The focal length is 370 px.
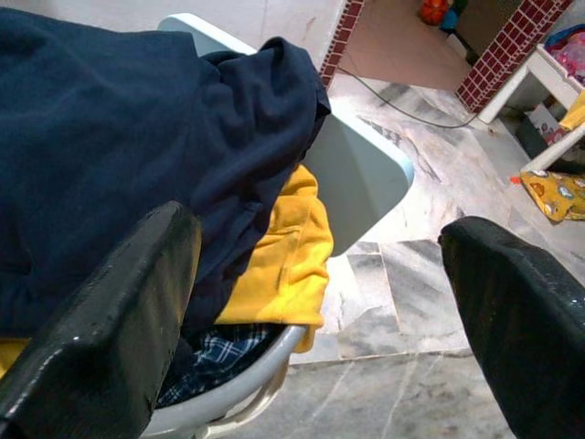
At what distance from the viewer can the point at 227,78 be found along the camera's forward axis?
1.050 ft

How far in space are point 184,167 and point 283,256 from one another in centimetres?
13.7

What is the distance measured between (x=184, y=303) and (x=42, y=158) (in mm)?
168

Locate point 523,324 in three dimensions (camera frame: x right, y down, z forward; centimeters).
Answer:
(4.3, 2.0, 6.8)

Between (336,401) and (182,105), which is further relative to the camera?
(336,401)

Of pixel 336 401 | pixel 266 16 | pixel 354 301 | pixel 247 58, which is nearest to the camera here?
pixel 247 58

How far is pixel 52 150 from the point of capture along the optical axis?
0.681 ft

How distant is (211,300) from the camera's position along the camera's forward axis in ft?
0.944

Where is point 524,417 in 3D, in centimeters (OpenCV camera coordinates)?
(4.4, 3.8, 6.9)

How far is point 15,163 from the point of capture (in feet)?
0.653

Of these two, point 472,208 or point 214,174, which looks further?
point 472,208

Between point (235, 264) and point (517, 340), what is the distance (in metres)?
0.252

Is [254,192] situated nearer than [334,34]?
Yes

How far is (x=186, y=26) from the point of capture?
45.6 centimetres

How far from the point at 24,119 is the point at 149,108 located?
0.071m

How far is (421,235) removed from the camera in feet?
4.142

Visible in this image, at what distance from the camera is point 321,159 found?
1.474ft

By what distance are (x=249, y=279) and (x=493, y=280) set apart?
27.1 cm

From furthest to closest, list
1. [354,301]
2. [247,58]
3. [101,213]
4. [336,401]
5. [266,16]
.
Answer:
[266,16] > [354,301] > [336,401] > [247,58] > [101,213]

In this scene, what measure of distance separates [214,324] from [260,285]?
52 mm

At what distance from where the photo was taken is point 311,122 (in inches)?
12.83

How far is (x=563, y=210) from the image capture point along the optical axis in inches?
59.27

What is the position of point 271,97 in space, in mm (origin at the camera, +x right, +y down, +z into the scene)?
(-18, -104, 321)
